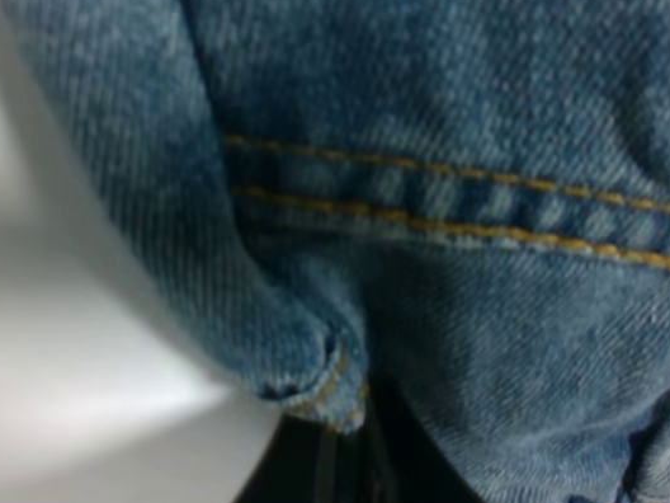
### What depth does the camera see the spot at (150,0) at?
8.3 cm

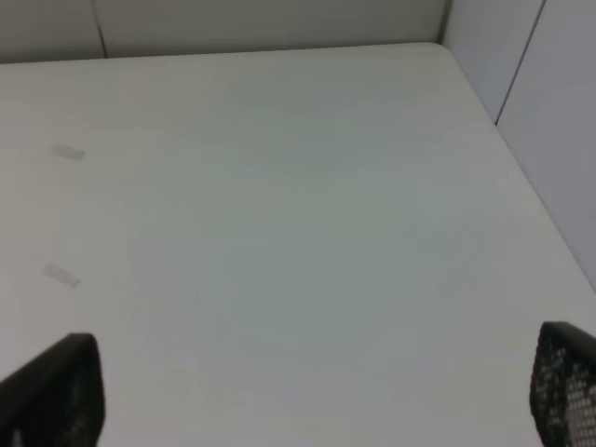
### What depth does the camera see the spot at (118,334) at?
41.3 cm

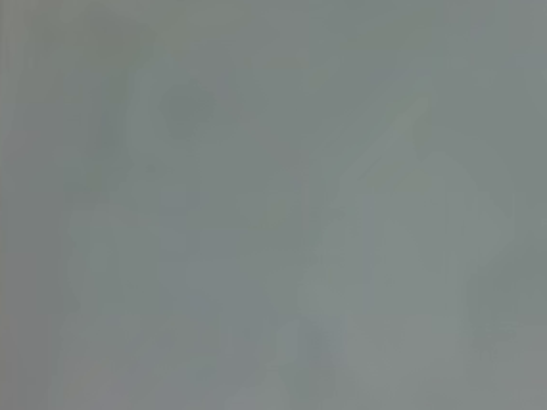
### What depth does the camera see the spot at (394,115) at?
38.5 cm

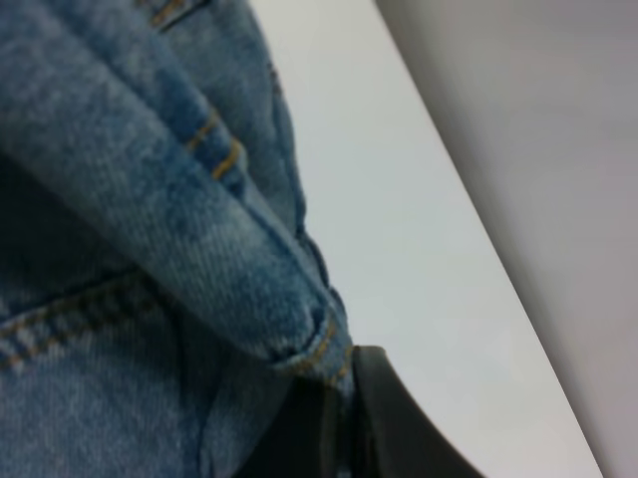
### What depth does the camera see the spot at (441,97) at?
27.4 cm

